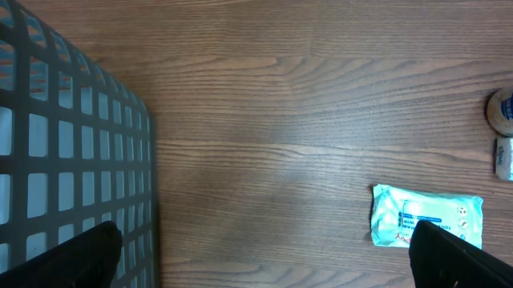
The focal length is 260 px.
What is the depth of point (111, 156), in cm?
23.7
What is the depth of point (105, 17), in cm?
39.3
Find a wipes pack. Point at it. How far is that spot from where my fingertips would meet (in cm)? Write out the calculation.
Where the fingertips would meet: at (255, 236), depth ≈ 9.5 cm
Wipes pack: at (403, 206), depth ≈ 31.1 cm
Ahead = object depth - fingertip depth = 31.1 - 9.5 = 21.6 cm
Right of the fingertips ≈ 17.7 cm
Down from the fingertips ≈ 4.1 cm
Straight-line distance = sqrt(ahead^2 + right^2 + down^2) = sqrt(21.6^2 + 17.7^2 + 4.1^2) = 28.2 cm
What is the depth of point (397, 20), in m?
0.354
